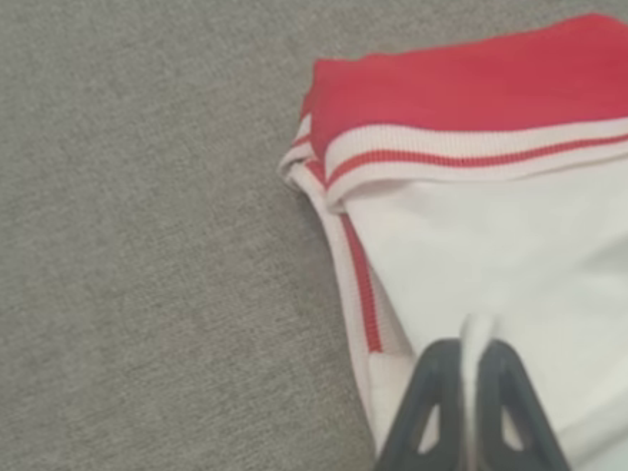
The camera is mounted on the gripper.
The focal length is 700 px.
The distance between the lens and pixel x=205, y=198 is 0.195 m.
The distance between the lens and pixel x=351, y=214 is 0.162 m.
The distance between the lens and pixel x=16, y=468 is 0.164 m.
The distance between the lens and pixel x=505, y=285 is 0.138 m.
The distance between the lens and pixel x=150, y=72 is 0.223 m.
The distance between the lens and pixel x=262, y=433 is 0.160 m.
